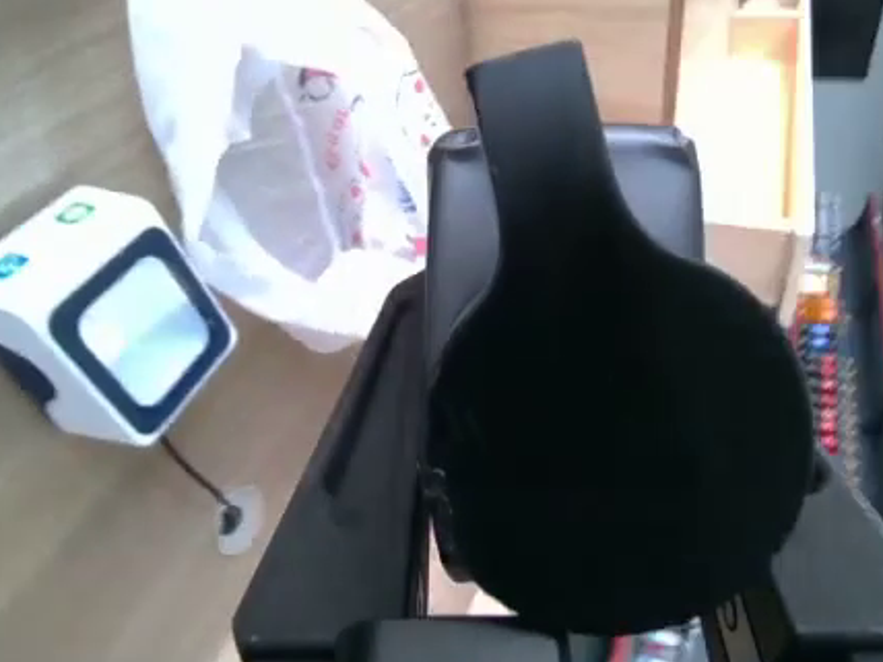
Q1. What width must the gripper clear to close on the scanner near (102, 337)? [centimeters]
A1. 10.3 centimeters

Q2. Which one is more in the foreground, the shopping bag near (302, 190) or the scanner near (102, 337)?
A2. the scanner

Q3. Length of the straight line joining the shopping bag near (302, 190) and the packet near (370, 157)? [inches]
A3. 3.3 inches

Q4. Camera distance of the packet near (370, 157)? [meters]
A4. 0.533 meters

